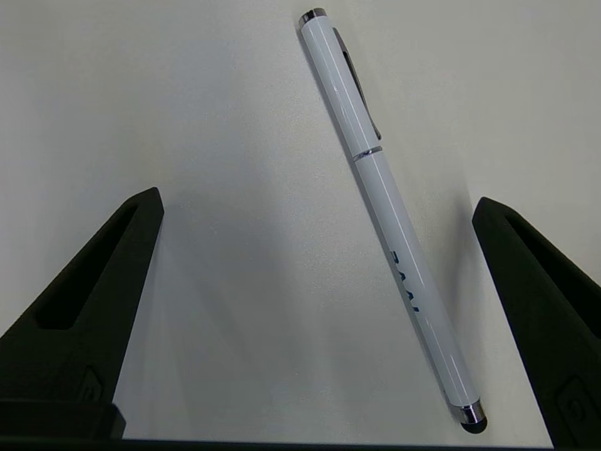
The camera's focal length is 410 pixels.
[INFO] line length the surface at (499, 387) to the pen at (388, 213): 6.9 centimetres
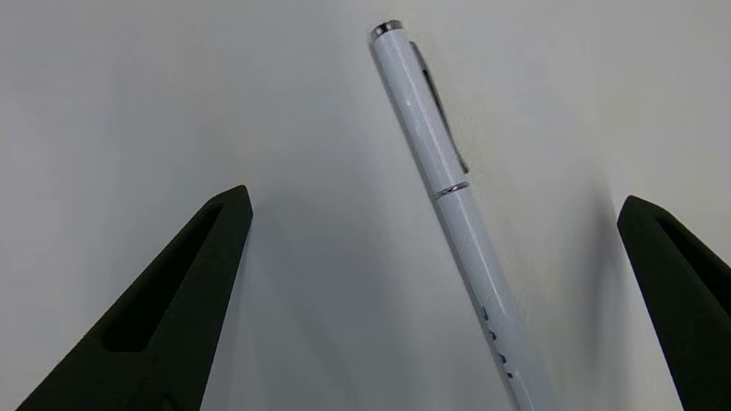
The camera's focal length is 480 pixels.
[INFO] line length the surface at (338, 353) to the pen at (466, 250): 4.7 centimetres
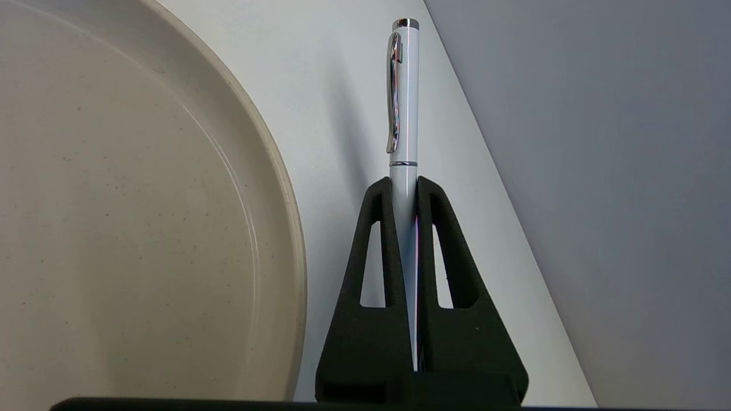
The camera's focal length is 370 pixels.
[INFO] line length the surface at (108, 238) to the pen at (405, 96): 11.1 centimetres
